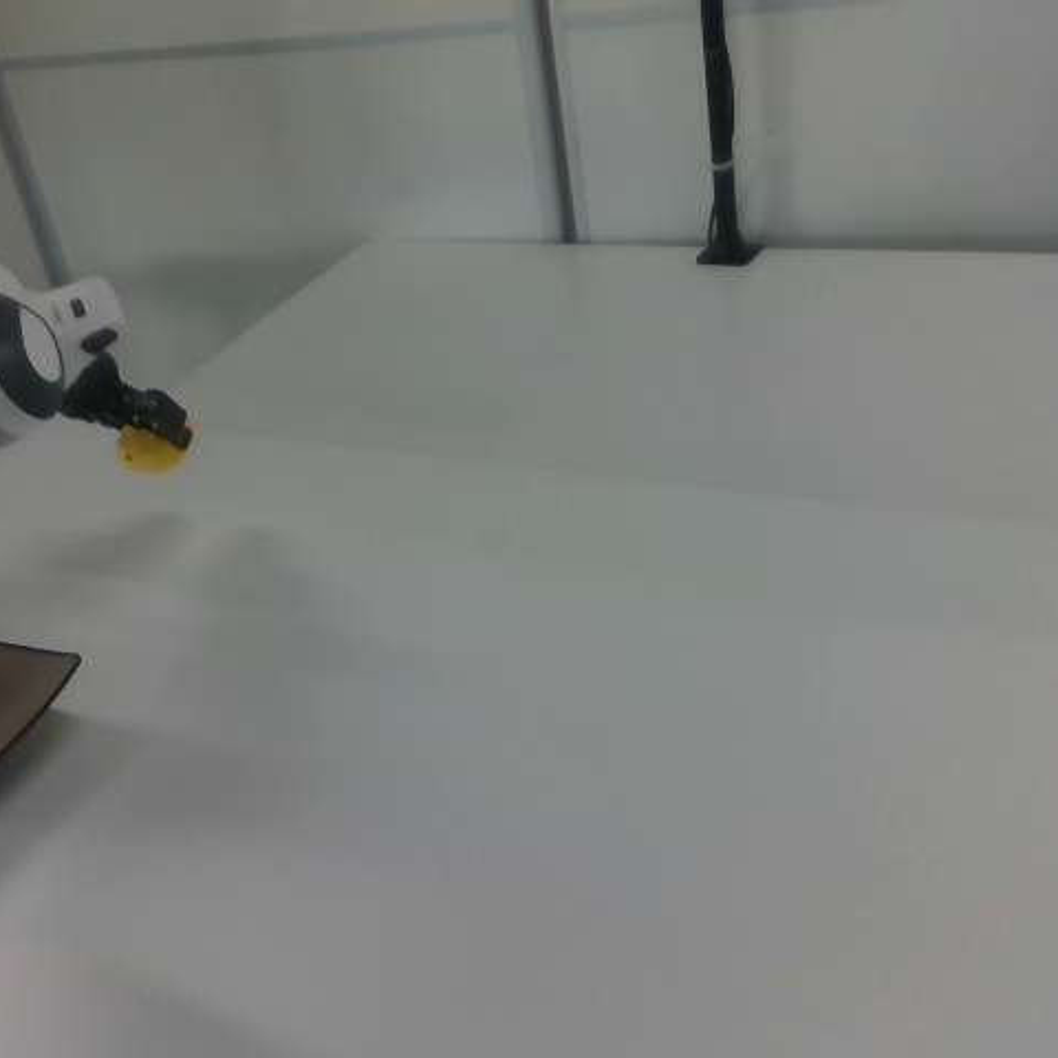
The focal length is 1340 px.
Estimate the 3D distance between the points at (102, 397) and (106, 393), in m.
0.006
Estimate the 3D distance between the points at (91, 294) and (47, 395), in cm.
15.1
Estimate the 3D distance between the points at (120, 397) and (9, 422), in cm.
20.0
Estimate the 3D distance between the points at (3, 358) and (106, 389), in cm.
19.4
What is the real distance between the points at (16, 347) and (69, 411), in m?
0.183
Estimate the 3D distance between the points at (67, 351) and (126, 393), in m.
0.104
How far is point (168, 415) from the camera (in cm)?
129.7
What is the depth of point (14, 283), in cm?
114.4
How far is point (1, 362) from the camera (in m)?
1.064
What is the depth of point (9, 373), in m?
1.066
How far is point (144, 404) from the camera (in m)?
1.275
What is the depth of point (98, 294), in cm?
120.4
